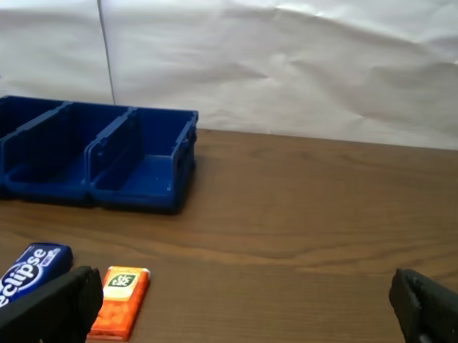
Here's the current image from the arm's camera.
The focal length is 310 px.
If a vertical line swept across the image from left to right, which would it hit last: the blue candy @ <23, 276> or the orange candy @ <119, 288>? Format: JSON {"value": "the orange candy"}
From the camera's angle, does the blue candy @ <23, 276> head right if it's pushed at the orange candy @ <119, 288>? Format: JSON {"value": "yes"}
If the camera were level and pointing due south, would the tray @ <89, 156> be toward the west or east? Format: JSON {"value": "east"}
